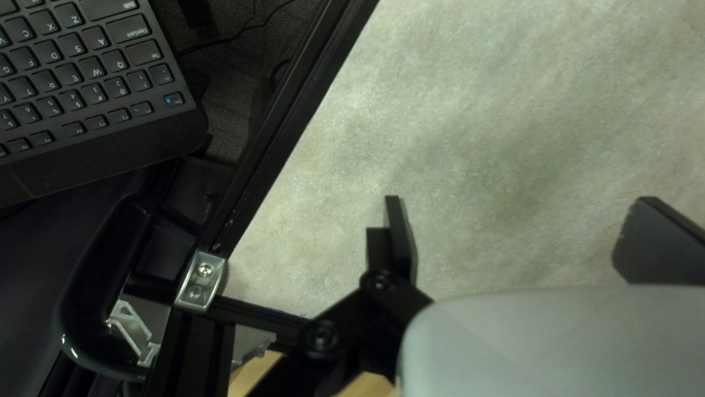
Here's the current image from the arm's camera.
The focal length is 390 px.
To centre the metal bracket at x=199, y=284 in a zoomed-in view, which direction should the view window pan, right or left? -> Left.
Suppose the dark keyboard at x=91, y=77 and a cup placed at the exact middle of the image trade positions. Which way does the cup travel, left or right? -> Left.
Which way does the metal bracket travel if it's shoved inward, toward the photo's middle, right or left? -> Right.
